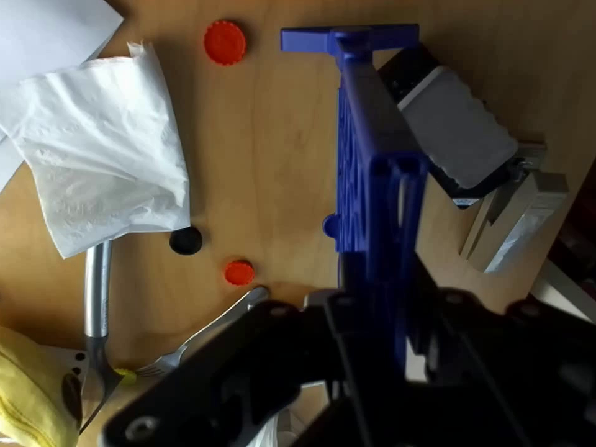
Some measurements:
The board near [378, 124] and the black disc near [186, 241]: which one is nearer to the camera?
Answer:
The board.
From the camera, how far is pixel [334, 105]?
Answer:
37.8 centimeters.
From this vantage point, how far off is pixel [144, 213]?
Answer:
39.7 centimeters.
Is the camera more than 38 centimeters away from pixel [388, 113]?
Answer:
No.
